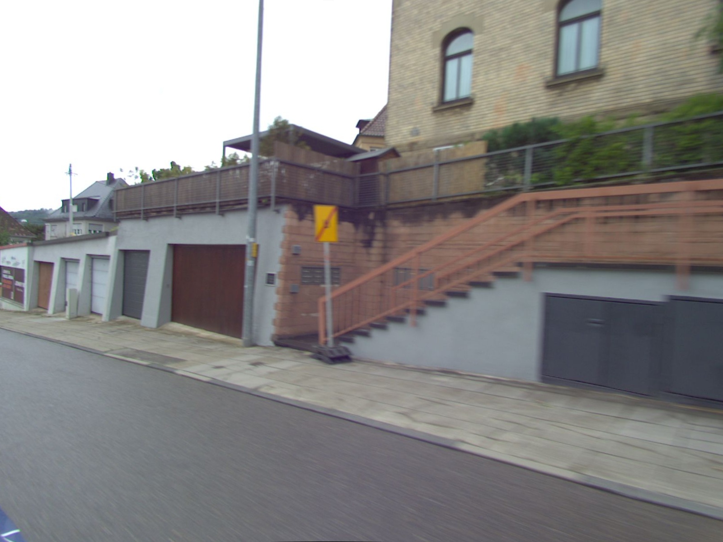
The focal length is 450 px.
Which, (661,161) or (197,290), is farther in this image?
(197,290)

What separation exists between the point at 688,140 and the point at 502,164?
3098mm

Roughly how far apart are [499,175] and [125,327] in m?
11.1

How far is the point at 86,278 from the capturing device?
16770 mm

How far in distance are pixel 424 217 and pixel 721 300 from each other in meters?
5.95

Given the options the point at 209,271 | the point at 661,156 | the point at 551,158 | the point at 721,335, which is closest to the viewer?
the point at 721,335

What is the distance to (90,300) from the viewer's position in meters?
16.9

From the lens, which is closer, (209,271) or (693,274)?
(693,274)

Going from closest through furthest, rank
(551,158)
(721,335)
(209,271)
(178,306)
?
1. (721,335)
2. (551,158)
3. (209,271)
4. (178,306)

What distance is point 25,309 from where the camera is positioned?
21.2 metres

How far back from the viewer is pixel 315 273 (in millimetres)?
9977

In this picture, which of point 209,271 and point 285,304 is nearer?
point 285,304

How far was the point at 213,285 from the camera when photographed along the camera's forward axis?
11.6 metres

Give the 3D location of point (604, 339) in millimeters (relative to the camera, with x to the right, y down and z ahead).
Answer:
(2891, 795, 5591)

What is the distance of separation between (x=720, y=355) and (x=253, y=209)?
7.80m

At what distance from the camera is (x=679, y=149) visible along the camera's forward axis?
7587 mm

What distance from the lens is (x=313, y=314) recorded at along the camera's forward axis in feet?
32.9

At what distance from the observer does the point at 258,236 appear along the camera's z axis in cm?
983

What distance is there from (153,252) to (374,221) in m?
7.01

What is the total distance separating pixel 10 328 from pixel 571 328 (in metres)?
17.0

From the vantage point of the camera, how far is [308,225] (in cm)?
979

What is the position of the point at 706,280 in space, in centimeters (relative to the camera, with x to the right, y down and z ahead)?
(362, 10, 500)

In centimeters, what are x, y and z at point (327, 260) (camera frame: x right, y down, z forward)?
(-79, -23, 1029)
